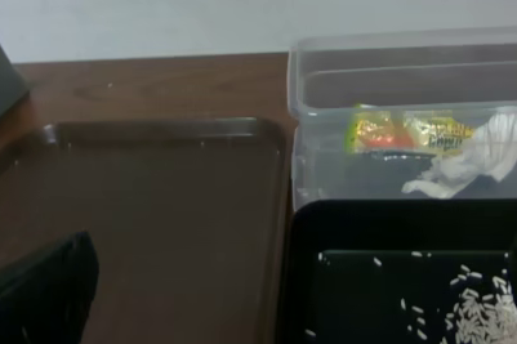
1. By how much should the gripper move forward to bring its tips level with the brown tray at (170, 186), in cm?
24
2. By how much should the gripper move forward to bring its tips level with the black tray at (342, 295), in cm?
12
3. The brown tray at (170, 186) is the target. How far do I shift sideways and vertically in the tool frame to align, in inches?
left by 4 and down by 6
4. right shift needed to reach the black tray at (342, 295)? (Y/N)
Y
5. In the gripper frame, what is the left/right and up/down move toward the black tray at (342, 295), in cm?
right by 3 and down by 15
